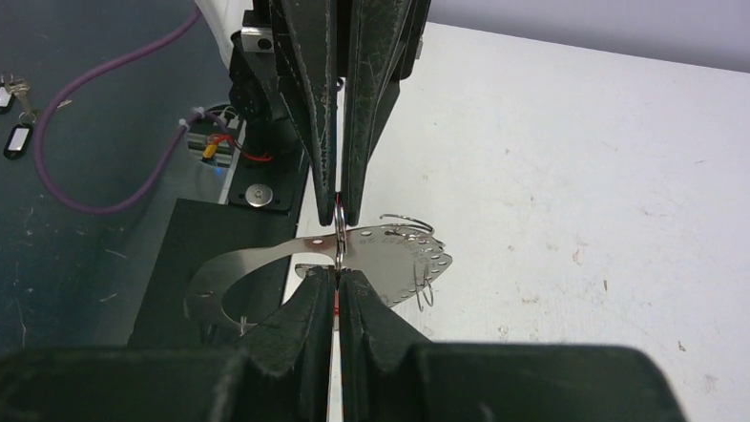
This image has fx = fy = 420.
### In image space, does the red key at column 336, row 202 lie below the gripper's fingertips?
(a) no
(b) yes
(a) no

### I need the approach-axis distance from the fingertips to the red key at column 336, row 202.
1.9cm

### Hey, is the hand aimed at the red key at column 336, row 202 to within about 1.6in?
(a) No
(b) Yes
(b) Yes

